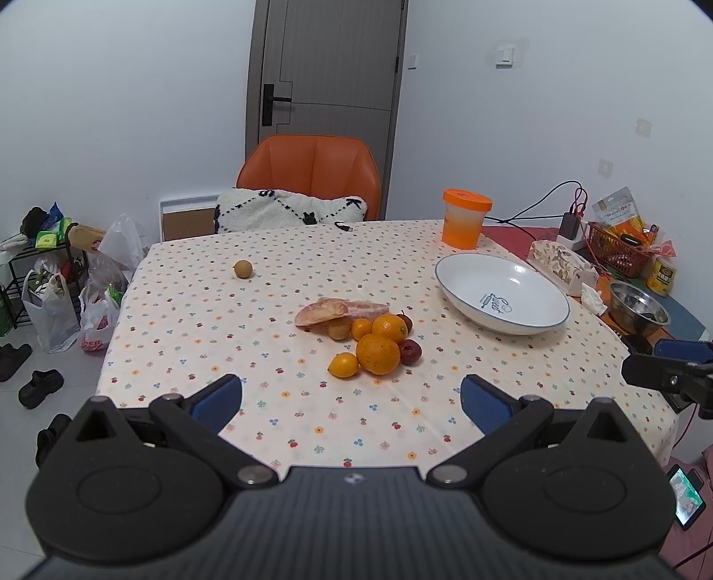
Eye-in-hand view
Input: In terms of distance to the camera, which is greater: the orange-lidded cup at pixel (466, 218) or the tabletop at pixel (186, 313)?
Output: The orange-lidded cup
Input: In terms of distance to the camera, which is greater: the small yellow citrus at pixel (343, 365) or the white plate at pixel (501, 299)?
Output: The white plate
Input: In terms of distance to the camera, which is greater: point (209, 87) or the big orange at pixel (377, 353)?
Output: Point (209, 87)
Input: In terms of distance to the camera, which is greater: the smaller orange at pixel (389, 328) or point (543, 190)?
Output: Point (543, 190)
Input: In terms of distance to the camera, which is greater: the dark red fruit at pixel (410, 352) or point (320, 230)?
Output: Point (320, 230)
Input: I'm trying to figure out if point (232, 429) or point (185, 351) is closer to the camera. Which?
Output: Point (232, 429)
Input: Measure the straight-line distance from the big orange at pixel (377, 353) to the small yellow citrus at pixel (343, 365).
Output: 3.5 centimetres
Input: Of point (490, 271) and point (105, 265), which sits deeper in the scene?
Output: Point (105, 265)
